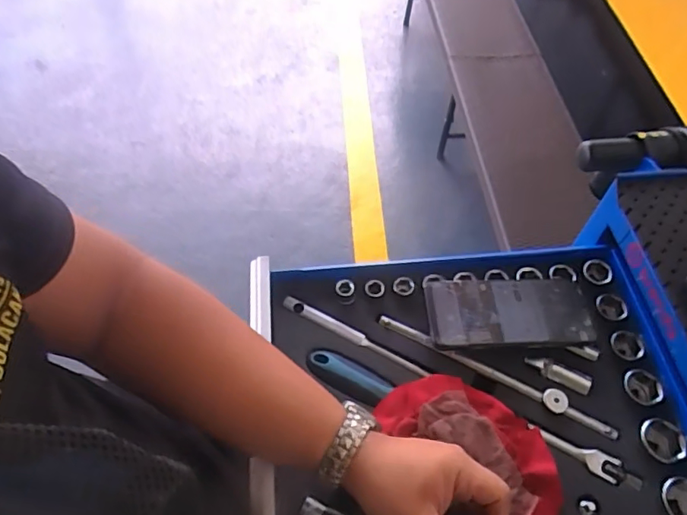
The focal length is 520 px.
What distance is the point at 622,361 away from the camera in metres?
0.506

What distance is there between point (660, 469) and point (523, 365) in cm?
14.1

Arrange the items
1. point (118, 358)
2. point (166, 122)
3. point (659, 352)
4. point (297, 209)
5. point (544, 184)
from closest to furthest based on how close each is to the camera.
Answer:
point (118, 358) → point (659, 352) → point (544, 184) → point (297, 209) → point (166, 122)

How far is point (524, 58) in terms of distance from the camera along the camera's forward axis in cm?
153.9

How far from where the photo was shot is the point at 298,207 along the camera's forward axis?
5.946 ft

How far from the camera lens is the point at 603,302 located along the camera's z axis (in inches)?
21.78

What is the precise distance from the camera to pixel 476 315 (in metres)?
0.514

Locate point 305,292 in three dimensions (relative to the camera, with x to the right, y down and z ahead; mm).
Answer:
(-40, 38, 557)

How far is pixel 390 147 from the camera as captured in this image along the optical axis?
1918mm

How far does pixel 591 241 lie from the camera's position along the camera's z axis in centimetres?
57.8

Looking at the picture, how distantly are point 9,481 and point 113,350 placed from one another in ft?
0.725

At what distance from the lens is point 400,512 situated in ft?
1.199

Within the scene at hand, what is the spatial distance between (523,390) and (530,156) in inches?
43.46

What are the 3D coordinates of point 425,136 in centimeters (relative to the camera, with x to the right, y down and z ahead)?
(29.1, -42.8, 181.5)

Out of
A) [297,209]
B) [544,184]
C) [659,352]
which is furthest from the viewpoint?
[297,209]

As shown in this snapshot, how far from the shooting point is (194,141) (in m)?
2.004

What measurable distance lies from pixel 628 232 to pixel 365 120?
1613 mm

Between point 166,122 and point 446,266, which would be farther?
point 166,122

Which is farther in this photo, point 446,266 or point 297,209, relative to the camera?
point 297,209

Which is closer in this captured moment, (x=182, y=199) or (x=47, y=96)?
(x=182, y=199)

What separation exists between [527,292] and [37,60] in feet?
8.000

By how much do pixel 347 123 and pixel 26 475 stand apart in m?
1.960

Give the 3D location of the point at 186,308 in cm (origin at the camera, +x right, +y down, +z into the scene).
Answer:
(-12.5, 4.1, 41.4)
